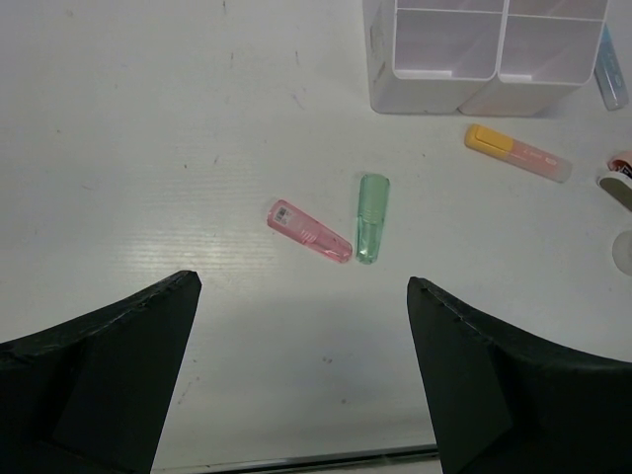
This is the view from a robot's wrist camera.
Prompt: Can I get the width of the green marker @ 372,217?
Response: 2.5 centimetres

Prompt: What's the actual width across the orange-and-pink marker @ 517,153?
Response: 2.3 centimetres

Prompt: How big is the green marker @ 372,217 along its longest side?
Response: 8.6 centimetres

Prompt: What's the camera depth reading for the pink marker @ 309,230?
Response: 35.5 centimetres

